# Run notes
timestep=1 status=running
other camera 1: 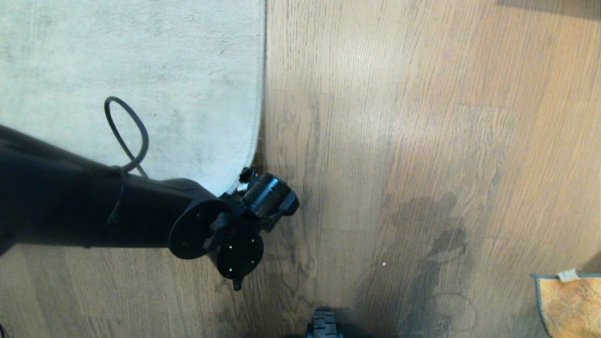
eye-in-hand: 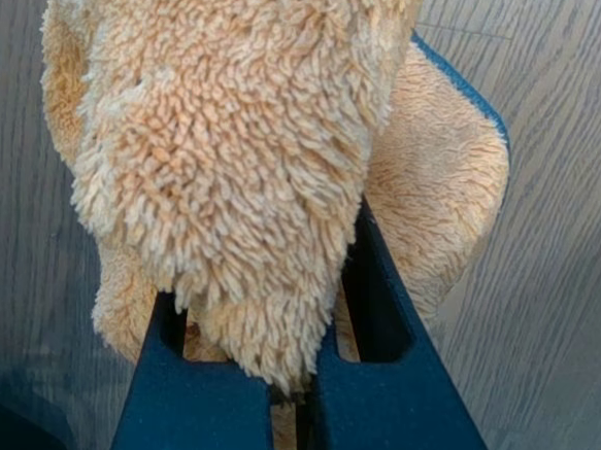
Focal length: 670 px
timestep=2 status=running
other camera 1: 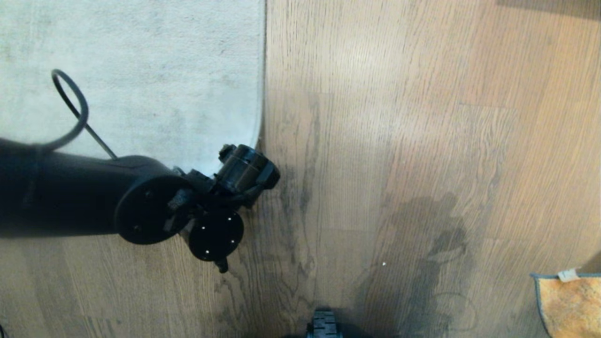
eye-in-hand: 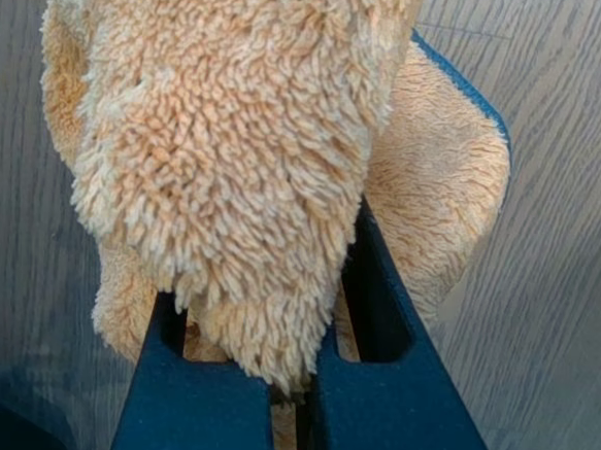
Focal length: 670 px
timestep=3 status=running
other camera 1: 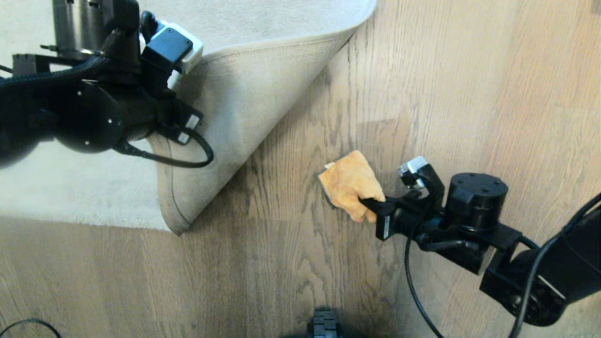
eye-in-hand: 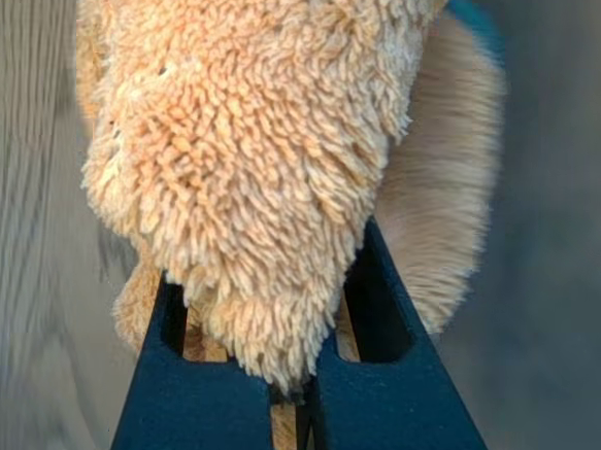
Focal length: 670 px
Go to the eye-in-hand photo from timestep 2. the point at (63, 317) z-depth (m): 0.483
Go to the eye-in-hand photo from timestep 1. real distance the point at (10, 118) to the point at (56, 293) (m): 0.137
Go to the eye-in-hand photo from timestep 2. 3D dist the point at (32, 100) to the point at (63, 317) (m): 0.169
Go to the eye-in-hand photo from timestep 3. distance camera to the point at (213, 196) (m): 0.083
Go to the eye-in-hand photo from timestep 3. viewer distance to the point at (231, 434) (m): 0.077
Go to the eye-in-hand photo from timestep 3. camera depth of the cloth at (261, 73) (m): 0.085
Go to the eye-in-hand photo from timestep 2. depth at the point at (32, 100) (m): 0.403
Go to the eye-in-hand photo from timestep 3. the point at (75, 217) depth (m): 0.265
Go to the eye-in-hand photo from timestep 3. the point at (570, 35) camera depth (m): 0.143
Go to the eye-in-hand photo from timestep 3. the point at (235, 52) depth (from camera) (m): 0.086
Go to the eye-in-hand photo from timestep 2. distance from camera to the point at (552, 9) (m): 0.407
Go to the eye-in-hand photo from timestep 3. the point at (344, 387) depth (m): 0.083
